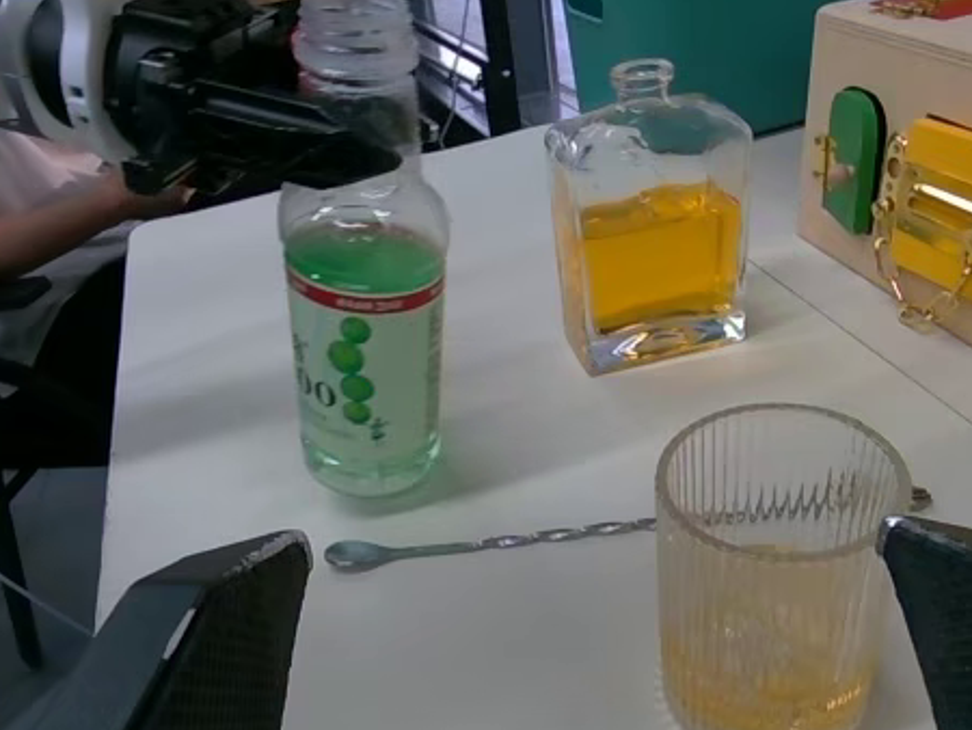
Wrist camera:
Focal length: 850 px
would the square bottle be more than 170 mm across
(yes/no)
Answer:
No
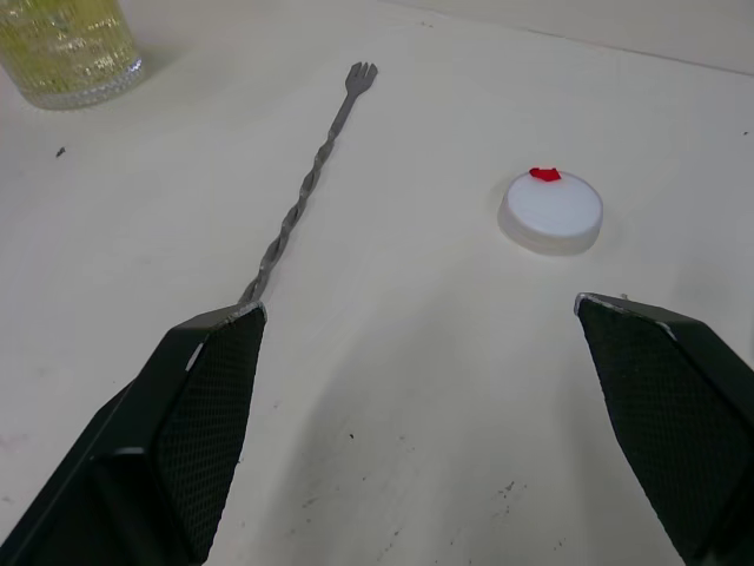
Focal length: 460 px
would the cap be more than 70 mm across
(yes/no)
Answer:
No
